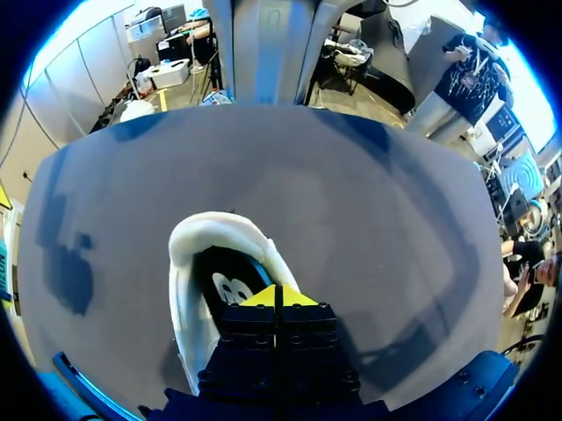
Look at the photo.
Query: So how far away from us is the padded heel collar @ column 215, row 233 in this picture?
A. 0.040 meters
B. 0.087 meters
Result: B.
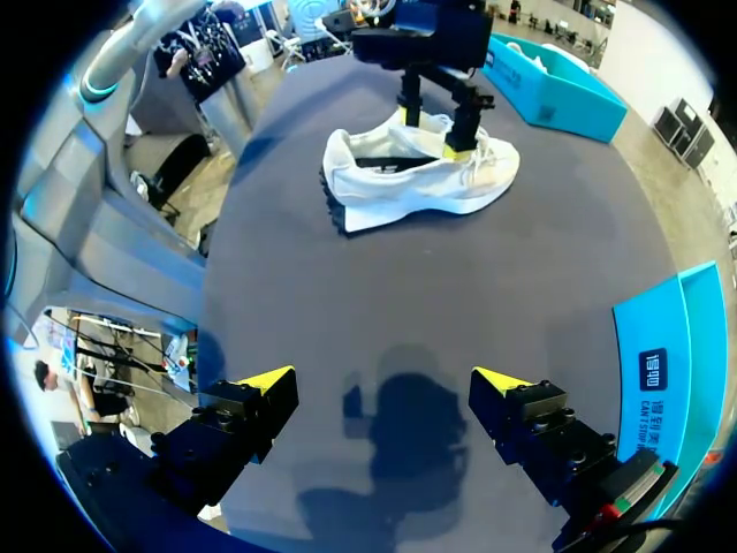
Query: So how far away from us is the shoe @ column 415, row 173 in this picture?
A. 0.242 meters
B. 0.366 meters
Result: A.
